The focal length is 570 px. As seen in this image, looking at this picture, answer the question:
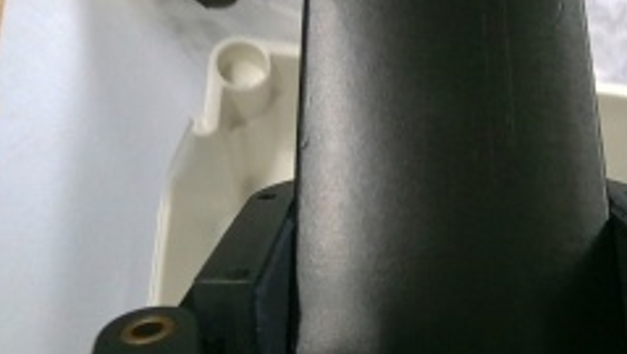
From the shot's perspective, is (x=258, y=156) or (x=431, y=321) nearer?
(x=431, y=321)

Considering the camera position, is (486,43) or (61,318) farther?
(61,318)

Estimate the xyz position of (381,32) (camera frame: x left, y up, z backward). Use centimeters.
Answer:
(-1.2, 2.4, -9.3)

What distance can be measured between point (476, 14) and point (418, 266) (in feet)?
0.142

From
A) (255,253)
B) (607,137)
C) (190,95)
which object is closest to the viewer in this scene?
(255,253)

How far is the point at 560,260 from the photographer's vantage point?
0.079 metres

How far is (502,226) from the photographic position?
8.2 cm

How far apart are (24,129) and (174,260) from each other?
93 mm

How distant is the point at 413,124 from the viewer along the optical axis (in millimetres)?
88

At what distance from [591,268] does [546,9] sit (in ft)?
0.144

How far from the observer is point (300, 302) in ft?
0.272

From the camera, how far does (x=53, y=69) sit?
0.267 metres

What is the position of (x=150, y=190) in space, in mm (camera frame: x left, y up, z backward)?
(68, -6, -257)

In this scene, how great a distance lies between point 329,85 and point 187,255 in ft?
0.511

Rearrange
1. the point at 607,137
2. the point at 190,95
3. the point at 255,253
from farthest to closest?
1. the point at 190,95
2. the point at 607,137
3. the point at 255,253

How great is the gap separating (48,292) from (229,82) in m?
0.120

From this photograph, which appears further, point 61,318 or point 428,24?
point 61,318

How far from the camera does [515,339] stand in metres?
0.077

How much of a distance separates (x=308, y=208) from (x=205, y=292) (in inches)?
0.88

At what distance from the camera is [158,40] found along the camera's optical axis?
27.6 centimetres

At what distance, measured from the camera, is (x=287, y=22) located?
206 millimetres

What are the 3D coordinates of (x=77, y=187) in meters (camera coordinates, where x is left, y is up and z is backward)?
(0.096, -0.004, -0.254)

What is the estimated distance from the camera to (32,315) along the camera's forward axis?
0.238m
